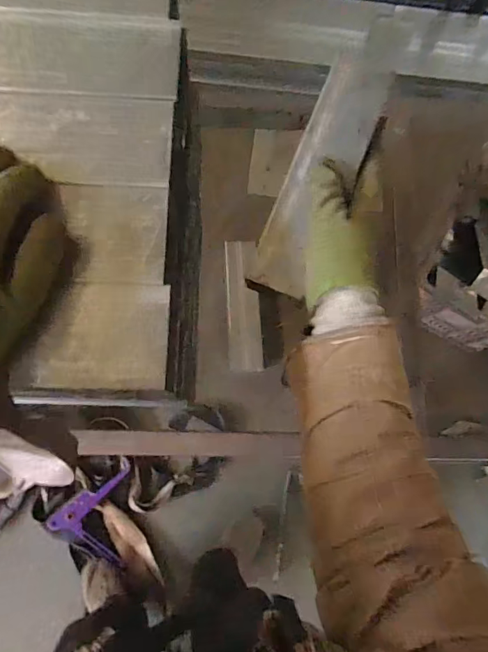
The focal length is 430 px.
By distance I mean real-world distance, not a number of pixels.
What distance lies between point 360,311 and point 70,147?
0.267 metres

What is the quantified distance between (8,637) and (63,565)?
262 mm

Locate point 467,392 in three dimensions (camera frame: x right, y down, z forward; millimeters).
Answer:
(778, 232, 1506)

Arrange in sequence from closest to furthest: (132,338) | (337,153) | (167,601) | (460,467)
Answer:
1. (132,338)
2. (337,153)
3. (167,601)
4. (460,467)

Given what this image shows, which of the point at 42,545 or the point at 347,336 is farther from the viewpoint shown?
the point at 42,545

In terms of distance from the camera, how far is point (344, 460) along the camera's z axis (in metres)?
0.341

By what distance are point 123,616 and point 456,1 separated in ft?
7.227

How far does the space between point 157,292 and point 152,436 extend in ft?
3.419

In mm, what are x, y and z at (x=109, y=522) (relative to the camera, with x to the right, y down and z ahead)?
(-384, 561, 1236)

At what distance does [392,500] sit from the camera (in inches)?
12.73

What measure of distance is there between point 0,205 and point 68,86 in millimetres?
137

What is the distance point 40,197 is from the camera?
0.319m

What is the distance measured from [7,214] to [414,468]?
350mm

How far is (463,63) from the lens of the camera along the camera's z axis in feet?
5.542

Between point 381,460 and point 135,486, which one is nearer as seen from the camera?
point 381,460

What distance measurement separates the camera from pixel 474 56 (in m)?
1.667

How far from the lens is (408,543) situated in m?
0.312

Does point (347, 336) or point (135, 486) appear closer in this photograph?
point (347, 336)

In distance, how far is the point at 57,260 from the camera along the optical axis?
0.315m

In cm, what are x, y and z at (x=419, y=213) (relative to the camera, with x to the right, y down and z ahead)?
(56.8, -36.5, 140.0)

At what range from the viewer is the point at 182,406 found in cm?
131.5

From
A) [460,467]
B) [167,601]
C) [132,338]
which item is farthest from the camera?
[460,467]

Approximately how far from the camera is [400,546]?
1.025 ft
